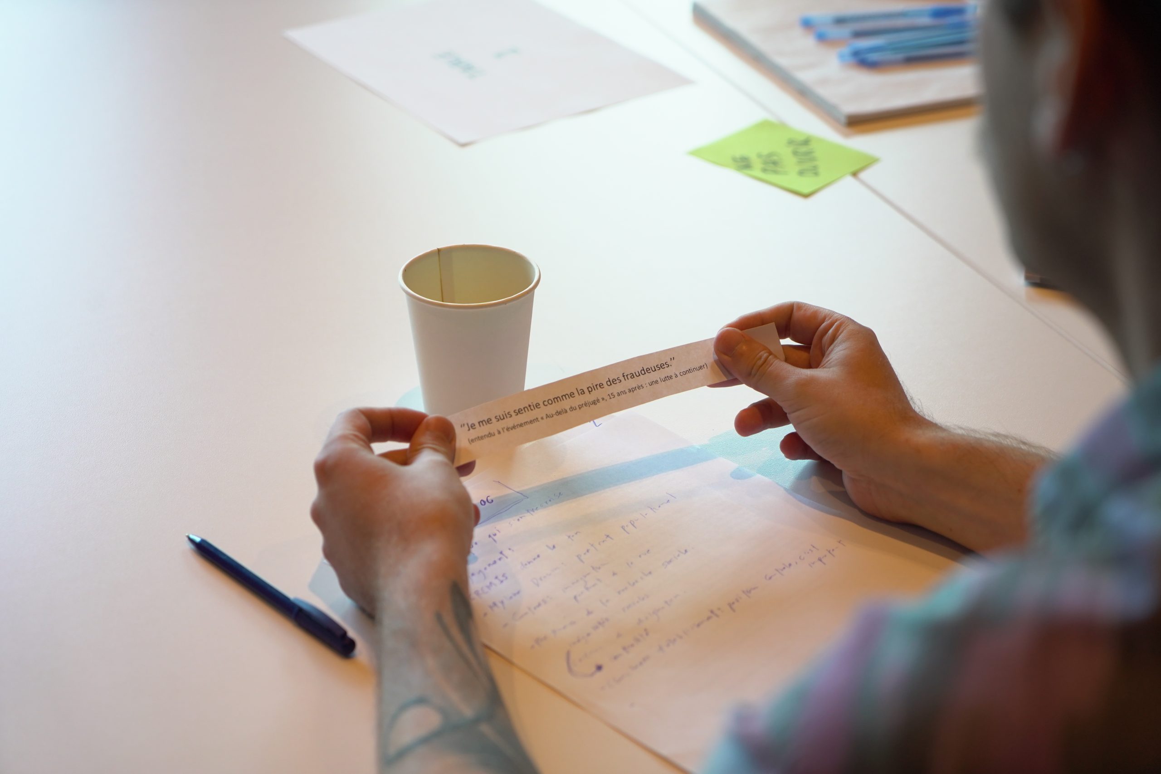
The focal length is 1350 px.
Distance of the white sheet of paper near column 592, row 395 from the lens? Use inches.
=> 25 inches
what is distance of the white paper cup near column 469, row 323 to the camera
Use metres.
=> 0.59 metres
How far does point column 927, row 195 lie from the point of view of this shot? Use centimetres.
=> 89 centimetres
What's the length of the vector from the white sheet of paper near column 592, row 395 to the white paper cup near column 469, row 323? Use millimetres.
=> 71 millimetres
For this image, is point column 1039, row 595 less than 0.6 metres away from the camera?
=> Yes
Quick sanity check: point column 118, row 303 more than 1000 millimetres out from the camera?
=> No
